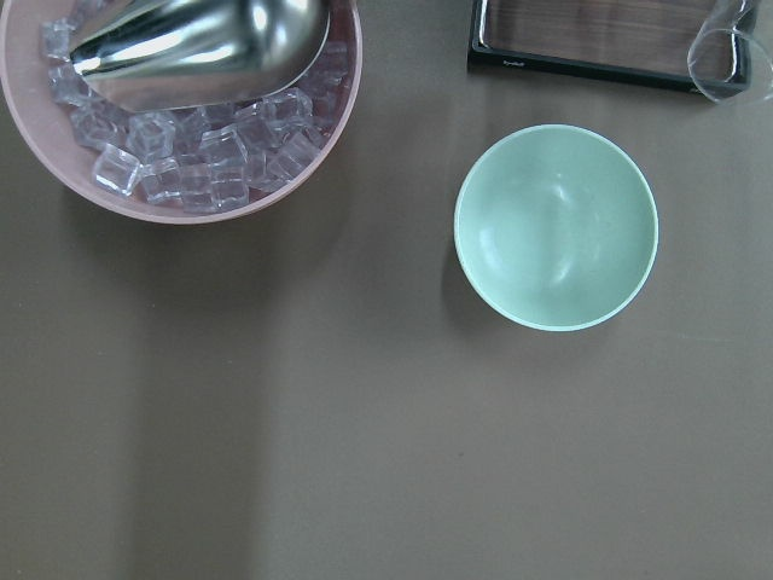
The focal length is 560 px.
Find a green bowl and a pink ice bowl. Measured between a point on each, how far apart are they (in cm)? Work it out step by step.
Green bowl: at (556, 226), depth: about 40.9 cm
Pink ice bowl: at (180, 180), depth: about 34.8 cm
Gap across the image: about 25.3 cm
Depth gap = 40.9 - 34.8 = 6.1 cm
Distance = sqrt(gap across the image^2 + depth gap^2) = sqrt(25.3^2 + 6.1^2) = 26.0 cm
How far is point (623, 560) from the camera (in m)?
0.407
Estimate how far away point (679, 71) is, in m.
0.422
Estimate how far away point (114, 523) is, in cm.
38.4
